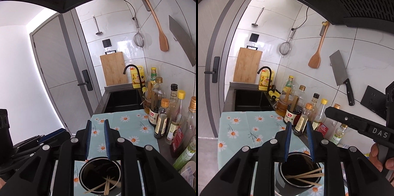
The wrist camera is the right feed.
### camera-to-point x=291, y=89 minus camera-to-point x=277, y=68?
-0.350 m

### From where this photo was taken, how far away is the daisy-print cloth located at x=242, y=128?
0.413 m

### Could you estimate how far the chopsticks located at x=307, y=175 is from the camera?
0.170 m

